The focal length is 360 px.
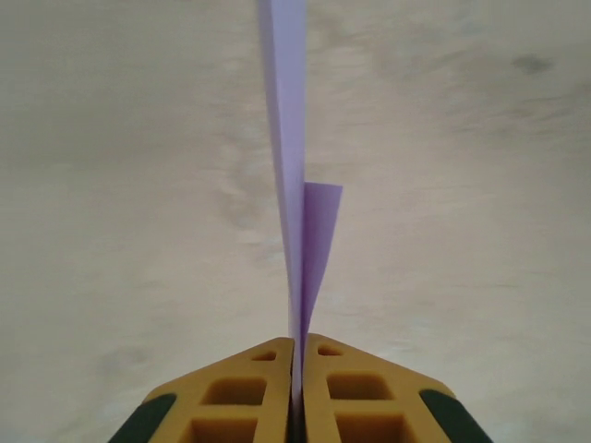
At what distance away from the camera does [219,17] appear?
0.916 ft

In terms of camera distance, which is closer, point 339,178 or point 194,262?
point 194,262

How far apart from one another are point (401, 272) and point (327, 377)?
0.773 ft

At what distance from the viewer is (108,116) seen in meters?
0.257

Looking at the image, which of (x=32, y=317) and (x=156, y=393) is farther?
(x=32, y=317)

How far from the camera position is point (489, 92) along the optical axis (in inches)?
12.71

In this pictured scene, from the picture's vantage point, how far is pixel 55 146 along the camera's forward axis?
0.248 meters

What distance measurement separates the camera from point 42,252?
0.790ft

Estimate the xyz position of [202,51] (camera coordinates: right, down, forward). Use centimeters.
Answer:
(-6.8, -12.9, 27.4)

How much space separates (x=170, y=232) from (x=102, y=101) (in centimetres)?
10.6

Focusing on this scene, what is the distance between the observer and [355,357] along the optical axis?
0.077 metres

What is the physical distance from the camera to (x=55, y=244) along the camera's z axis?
0.796 ft

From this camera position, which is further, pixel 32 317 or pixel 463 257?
pixel 463 257

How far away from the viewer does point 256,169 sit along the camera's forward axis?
0.274m

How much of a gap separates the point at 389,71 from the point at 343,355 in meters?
0.284

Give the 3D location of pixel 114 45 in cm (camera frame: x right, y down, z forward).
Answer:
(-13.0, -12.8, 26.2)

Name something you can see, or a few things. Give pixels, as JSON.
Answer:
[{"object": "creased lavender paper", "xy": [294, 231]}]

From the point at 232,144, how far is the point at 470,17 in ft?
0.823
